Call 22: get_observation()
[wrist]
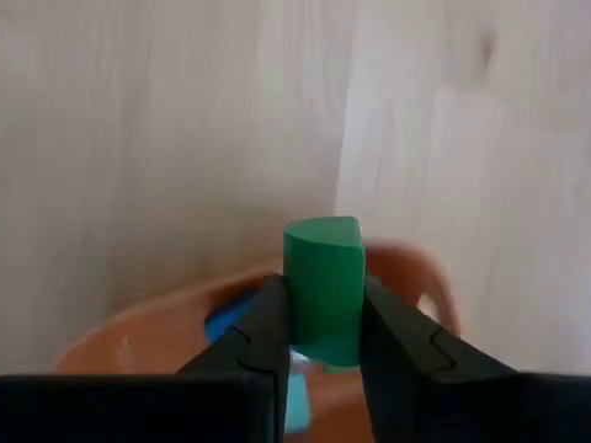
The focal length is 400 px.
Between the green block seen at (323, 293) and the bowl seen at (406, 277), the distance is 14 cm.
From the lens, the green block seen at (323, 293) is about 9 cm away.
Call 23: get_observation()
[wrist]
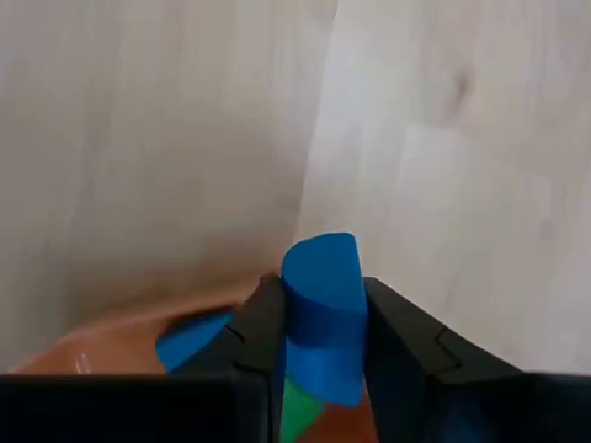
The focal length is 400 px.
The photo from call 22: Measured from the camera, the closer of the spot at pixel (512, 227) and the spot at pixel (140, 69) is the spot at pixel (140, 69).
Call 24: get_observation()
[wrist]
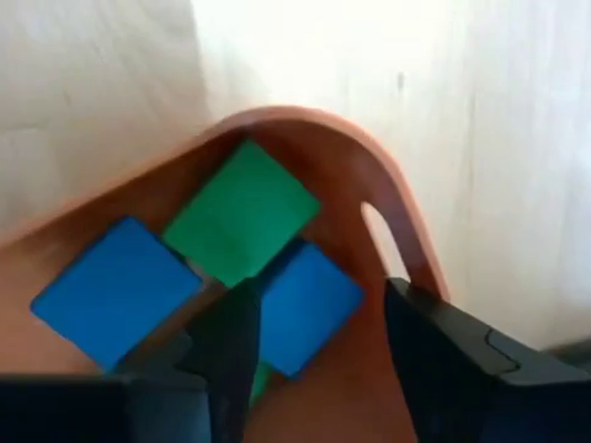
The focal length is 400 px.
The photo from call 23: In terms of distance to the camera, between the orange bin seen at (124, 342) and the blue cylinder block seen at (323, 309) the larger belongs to the orange bin.
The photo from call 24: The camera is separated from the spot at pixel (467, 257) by 16 cm.
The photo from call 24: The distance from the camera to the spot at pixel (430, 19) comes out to 13 cm.
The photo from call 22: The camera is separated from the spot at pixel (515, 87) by 21 cm.
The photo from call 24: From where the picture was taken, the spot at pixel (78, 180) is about 12 cm away.
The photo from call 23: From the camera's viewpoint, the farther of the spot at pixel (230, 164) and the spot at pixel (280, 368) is the spot at pixel (230, 164).
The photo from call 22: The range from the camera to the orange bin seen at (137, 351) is 19 cm.
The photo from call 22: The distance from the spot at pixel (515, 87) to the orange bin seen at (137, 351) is 23 cm.
